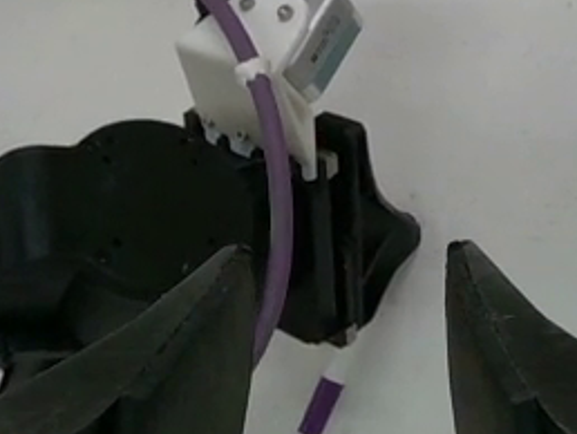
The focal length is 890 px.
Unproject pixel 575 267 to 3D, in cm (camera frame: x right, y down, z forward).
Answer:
(13.6, 2.4, 40.9)

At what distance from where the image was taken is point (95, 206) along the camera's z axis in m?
0.250

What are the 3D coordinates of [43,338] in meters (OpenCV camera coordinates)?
(-0.071, 0.035, 0.271)

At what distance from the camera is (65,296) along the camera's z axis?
256mm

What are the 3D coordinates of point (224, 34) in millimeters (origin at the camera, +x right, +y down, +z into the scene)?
(-22, -64, 309)

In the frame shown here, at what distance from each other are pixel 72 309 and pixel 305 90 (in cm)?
11.3

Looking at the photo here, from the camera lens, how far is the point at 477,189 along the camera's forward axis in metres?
0.447

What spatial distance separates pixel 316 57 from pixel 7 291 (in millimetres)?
132

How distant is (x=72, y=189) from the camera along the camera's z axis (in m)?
0.249

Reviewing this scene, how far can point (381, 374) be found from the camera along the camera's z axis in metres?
0.445

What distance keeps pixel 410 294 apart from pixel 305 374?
7.0 cm

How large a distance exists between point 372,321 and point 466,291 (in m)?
0.344

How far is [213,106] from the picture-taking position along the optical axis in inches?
13.05

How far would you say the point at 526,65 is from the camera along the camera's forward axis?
17.77 inches

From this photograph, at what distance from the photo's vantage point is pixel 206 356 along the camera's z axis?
0.361 feet

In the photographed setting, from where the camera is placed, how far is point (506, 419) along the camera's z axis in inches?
3.08

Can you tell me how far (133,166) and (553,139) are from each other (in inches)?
9.79
